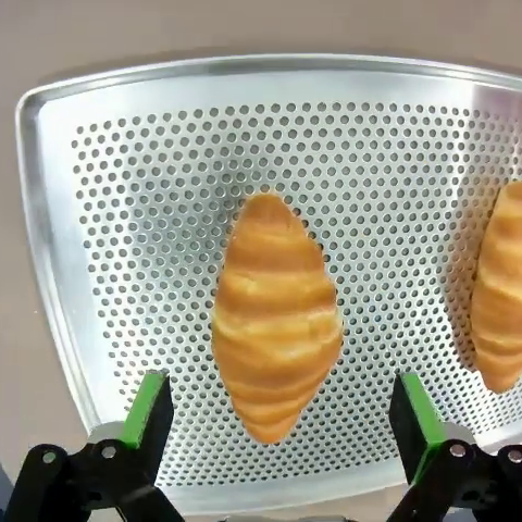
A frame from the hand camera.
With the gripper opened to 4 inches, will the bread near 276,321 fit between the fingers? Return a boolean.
true
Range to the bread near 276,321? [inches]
About 7.2 inches from the camera.
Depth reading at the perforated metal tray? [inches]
8.2 inches from the camera.
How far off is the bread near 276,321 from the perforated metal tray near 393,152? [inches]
Roughly 4.4 inches.
